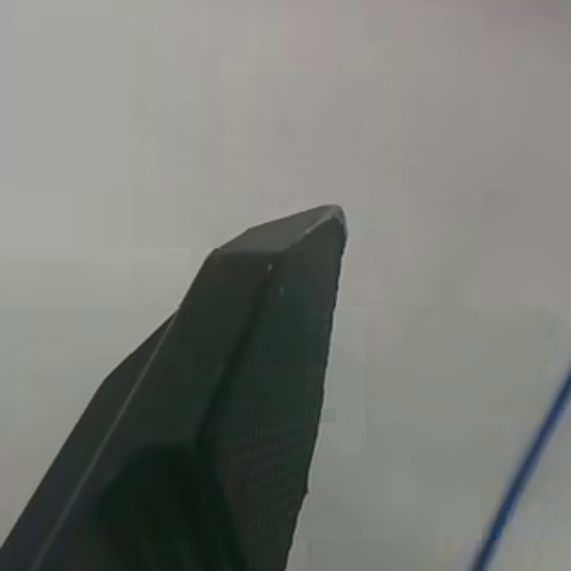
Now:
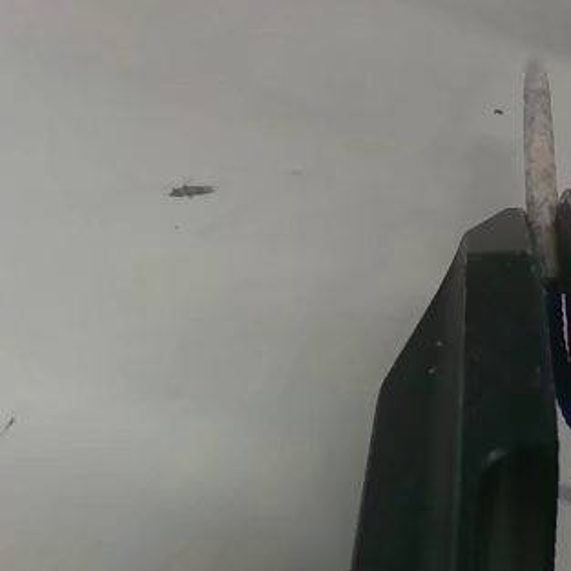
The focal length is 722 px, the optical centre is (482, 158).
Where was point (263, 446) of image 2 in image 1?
[506, 32]
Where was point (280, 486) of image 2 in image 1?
[518, 50]
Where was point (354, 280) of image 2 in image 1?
out of view
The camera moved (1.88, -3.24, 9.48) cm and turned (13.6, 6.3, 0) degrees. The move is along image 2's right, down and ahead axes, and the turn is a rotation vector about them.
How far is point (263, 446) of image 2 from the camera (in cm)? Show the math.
In image 1: (506, 32)
Lens distortion: small
Corrected for the turn = (506, 32) rotated by (-13.6, -6.3, 0) degrees = (426, 205)
Disparity in y = 205 - 446 = -241 px
Pixels from centre = 205 - 158 = 47 px
Depth = (focal length × move down - pixels from centre × move ahead) / disparity = (722 × (-3.24) - 47 × 9.48) / (-241) = (-2339.28 - 445.56) / (-241) = -2784.84 / (-241) = 11.6 cm
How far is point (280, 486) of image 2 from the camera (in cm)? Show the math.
In image 1: (518, 50)
Lens distortion: small
Corrected for the turn = (518, 50) rotated by (-13.6, -6.3, 0) degrees = (438, 223)
Disparity in y = 223 - 486 = -263 px
Pixels from centre = 223 - 158 = 65 px
Depth = (focal length × move down - pixels from centre × move ahead) / disparity = (722 × (-3.24) - 65 × 9.48) / (-263) = (-2339.28 - 616.2) / (-263) = -2955.48 / (-263) = 11.2 cm
